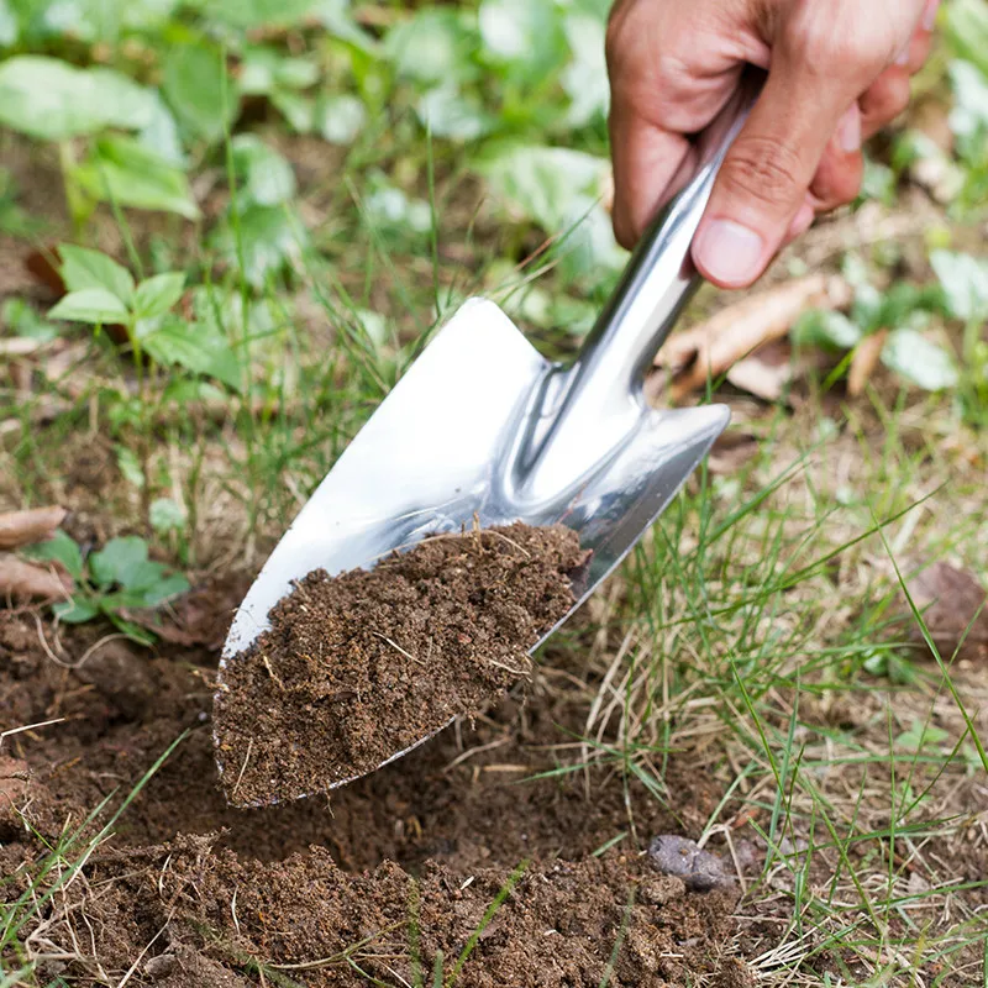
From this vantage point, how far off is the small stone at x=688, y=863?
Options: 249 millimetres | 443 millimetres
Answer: 443 millimetres
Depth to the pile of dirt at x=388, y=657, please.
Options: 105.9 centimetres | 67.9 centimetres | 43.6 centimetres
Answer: 43.6 centimetres
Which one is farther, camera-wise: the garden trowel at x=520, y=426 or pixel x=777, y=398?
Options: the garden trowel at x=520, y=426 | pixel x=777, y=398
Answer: pixel x=777, y=398
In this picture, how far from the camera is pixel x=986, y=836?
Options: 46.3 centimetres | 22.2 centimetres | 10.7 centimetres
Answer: 46.3 centimetres
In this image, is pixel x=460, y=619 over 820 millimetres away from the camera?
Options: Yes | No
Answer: No
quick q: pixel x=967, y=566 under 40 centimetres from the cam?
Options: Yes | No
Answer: No
